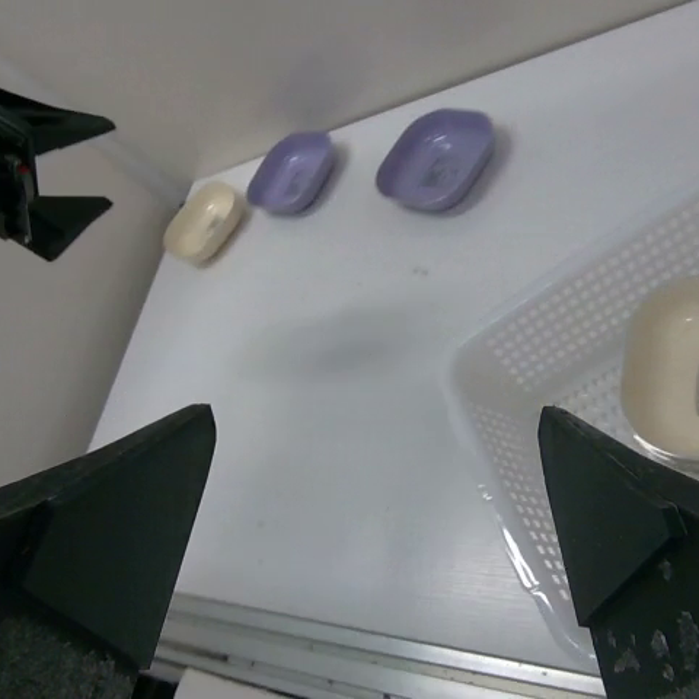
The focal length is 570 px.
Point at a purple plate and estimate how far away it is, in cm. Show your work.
Location: (436, 160)
Endpoints: (405, 206), (468, 111)
Size in the image = √((468 - 405)² + (206 - 111)²) = 114 px
Actual size ≈ 14.4 cm
Depth = focal length × actual size / size in the image = 570 × 14.4 / 114 = 72.0 cm
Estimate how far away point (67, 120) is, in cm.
41.7
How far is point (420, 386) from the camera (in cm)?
60.1
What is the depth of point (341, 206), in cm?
80.9
